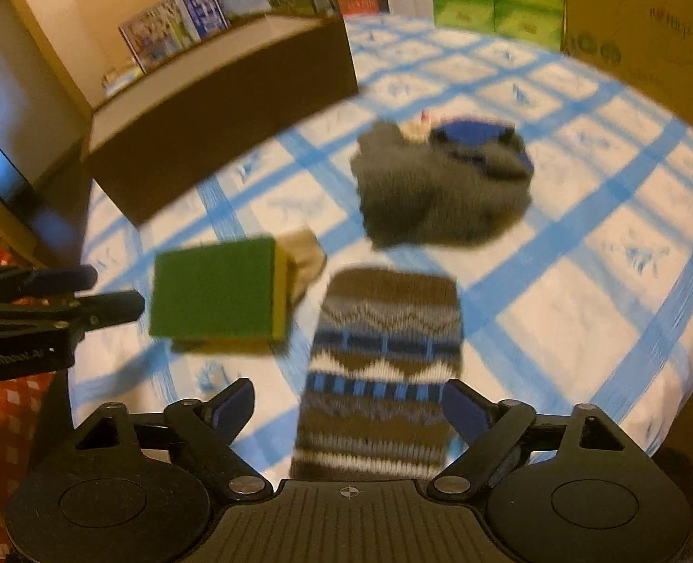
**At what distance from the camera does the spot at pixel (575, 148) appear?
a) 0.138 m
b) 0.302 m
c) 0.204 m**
b

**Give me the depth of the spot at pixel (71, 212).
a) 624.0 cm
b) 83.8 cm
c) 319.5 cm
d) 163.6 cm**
d

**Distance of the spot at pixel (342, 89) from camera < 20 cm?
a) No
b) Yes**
a

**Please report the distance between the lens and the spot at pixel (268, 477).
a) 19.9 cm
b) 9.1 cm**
a

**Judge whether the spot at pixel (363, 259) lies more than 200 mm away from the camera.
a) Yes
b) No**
a

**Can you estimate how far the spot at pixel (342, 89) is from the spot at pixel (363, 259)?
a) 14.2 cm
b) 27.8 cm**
b

